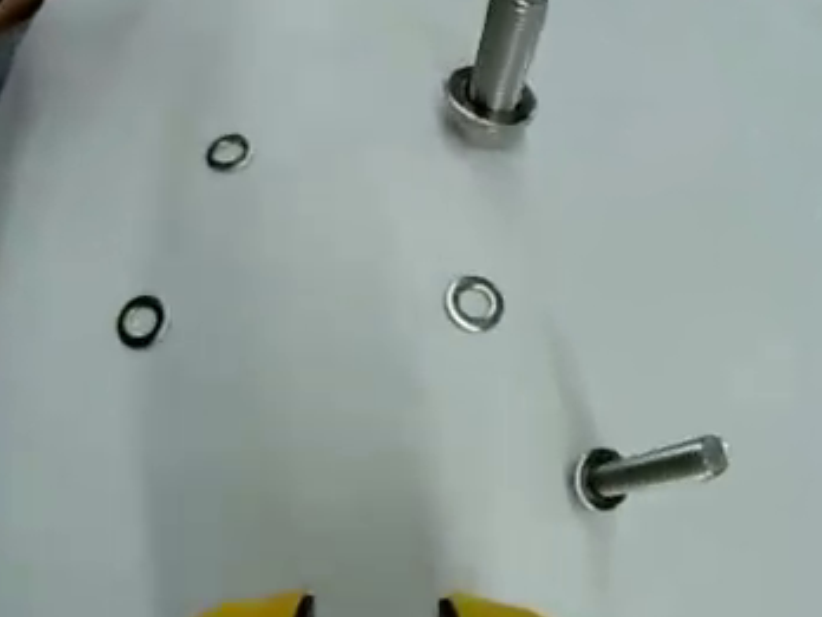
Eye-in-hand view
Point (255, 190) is 0.0 centimetres above the table.
